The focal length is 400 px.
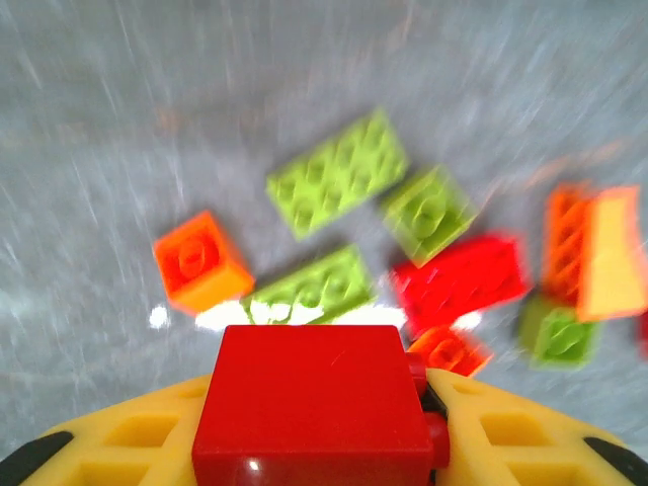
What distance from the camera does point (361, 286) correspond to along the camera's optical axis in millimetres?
205

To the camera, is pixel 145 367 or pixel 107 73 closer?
pixel 107 73

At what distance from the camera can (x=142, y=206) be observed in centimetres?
19.3

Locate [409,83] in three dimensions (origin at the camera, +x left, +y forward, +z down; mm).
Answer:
(-44, 194, -79)

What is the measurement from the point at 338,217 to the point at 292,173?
3.5 centimetres

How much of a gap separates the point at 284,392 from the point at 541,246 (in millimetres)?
203

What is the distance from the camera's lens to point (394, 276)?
206 millimetres

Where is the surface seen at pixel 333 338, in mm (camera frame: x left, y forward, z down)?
(-3, 85, 20)

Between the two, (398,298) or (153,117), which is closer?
(153,117)

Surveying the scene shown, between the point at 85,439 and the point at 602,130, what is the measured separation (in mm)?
258

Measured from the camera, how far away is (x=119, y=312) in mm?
205

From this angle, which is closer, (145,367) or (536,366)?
(145,367)

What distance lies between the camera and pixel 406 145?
0.660 ft

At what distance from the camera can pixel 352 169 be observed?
191mm

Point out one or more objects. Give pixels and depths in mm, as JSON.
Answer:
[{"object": "red lego", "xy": [308, 390], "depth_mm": 71}]

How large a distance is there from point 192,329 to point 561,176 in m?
0.215

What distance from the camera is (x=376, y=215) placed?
208 mm

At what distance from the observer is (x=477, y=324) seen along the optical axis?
0.231 metres
